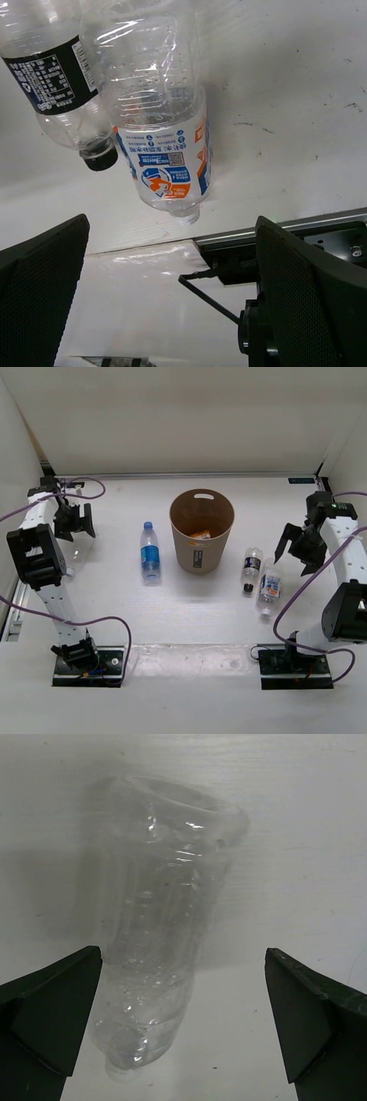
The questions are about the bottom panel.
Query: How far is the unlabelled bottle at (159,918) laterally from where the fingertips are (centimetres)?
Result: 1.7 cm left.
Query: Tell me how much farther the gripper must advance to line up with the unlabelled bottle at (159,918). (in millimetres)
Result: Roughly 46 mm.
